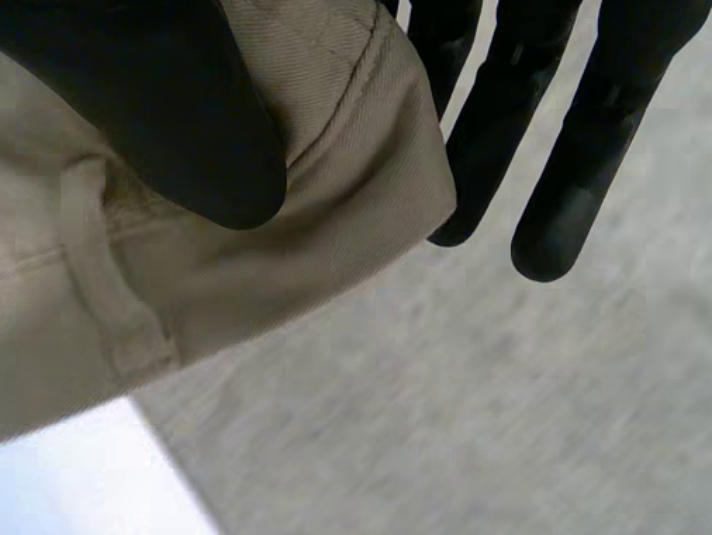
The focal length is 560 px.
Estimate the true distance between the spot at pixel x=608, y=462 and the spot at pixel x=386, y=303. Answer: About 28.4 centimetres.
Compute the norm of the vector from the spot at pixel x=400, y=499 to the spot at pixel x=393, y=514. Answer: About 1.9 centimetres.
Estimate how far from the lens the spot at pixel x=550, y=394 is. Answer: About 57.6 centimetres.
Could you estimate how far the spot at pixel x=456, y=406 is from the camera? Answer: About 60.3 centimetres.
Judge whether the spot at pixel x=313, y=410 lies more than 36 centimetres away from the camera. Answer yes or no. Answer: Yes.
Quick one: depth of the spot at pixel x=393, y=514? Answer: About 60.7 centimetres.
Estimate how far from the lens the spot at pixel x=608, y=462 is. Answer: About 55.1 centimetres.
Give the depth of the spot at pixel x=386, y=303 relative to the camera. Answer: About 64.4 centimetres.
